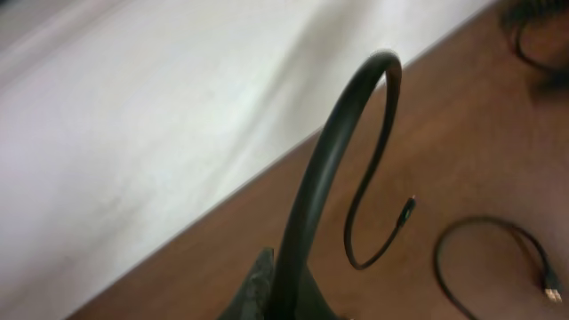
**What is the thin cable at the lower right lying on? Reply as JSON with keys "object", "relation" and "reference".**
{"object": "thin black cable", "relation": "on", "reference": "brown surface"}

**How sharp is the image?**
The image is soft and blurry overall.

**Guess how far the small plug located at (409, 211) is from the lens.**
Its depth is about 44.7cm.

**The surface at (264, 42) is how far from the camera?**
Looks like 35.0cm.

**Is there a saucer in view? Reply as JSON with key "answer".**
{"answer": "no"}

**Order the surface at (316, 211) and the surface at (249, 28) by distance to the camera: which is closest?**
The surface at (316, 211) is closer to the camera.

**Looking at this photo, what's the depth of the surface at (132, 167)?**
Close to 37.5cm.

